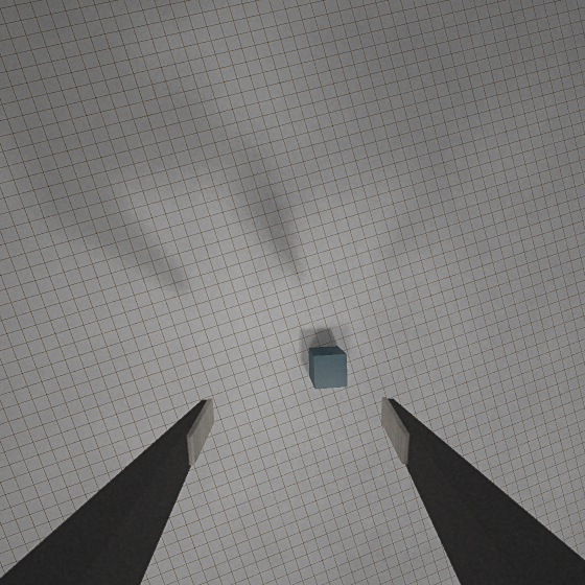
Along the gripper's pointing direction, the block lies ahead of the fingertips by 0.059 m.
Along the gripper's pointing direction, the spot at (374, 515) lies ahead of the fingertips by 0.068 m.
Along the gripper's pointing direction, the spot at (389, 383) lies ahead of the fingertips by 0.082 m.
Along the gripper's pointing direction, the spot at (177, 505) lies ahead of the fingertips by 0.056 m.
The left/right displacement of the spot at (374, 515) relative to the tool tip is 0.059 m to the right.
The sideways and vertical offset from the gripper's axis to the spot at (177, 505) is 0.082 m to the left and 0.111 m down.
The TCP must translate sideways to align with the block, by 0.020 m to the right.
